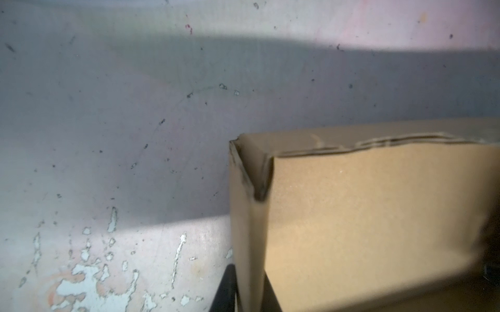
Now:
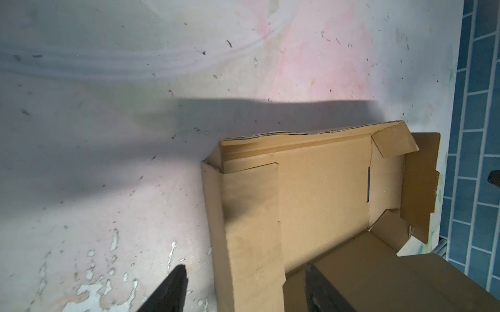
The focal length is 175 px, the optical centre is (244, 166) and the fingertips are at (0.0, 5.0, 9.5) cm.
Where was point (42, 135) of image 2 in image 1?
[28, 79]
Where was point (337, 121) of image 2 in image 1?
[452, 91]
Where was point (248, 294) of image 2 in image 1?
out of view
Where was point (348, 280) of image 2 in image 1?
out of view
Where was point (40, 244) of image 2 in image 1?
[33, 211]
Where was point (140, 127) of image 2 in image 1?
[145, 78]
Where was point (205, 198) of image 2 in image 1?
[229, 194]
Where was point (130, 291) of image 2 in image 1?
[129, 282]
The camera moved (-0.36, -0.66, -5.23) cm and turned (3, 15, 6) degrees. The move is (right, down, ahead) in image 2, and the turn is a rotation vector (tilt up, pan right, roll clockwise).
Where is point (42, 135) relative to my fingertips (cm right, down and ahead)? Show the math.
Match in image 1: (28, 79)
Lens distortion: small
Corrected for the turn = (28, 79) rotated by (-3, -15, -6) degrees = (-152, 84)
Shift in x = -152 - 42 = -194 px
Pixels from centre = -152 - 244 = -396 px
Depth = (focal length · move right - pixels from centre · move ahead) / shift = (175 · (-0.36) - (-396) · (-5.23)) / (-194) = (-63 - 2071.08) / (-194) = -2134.08 / (-194) = 11.0 cm
Right of the camera = (x - centre x) · depth / focal length = (42 - 244) · 11.0 / 175 = -12.7 cm
Down from the camera = (y - centre y) · depth / focal length = (135 - 166) · 11.0 / 175 = -1.9 cm
From the fingertips = (right, down, depth) - fingertips = (-12.7, -1.9, 11.0) - (0.0, 5.0, 9.5) = (-12.7, -6.9, 1.5) cm
Between the fingers? no
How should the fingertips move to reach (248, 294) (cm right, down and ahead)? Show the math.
Match in image 1: out of view, so can't triangulate
Depth by eye ≈ 13.3 cm
Right of the camera ≈ 0.3 cm
Down from the camera ≈ 9.0 cm
From the fingertips = (right, down, depth) - fingertips = (0.3, 9.0, 13.3) - (0.0, 5.0, 9.5) = (0.3, 4.0, 3.8) cm
Between the fingers? no
